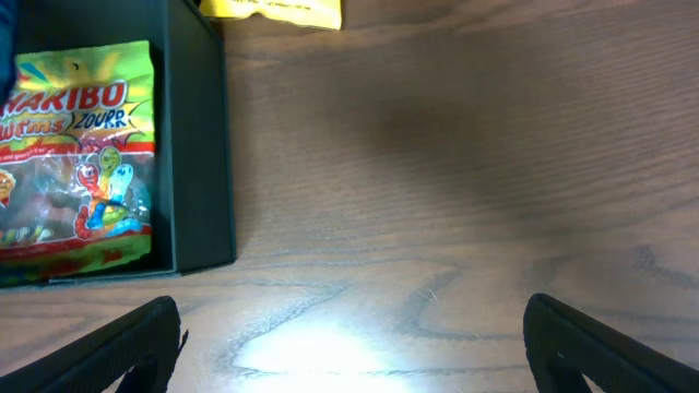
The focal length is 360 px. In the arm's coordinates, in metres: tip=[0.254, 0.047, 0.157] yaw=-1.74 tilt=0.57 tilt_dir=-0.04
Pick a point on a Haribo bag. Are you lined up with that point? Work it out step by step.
Haribo bag: pixel (76, 112)
Where the gripper would land: (364, 274)
Gap right in the picture ≈ -0.219 m
Gap up in the picture ≈ 0.118 m
Picture right, in the arm's axes = (cos(yaw), sin(yaw)) = (cos(-1.74), sin(-1.74)) = (-0.168, -0.986)
Picture up, in the arm's axes = (-sin(yaw), cos(yaw)) = (0.986, -0.168)
Move = gap right * picture right + gap up * picture up = -0.219 * (-0.168, -0.986) + 0.118 * (0.986, -0.168) = (0.153, 0.196) m
Target = tip + move = (0.254, 0.047) + (0.153, 0.196) = (0.407, 0.243) m
Distance to move = sqrt(0.153^2 + 0.196^2) = 0.249 m
Lined up (within 0.02 m)? 0.249 >= 0.02, so no
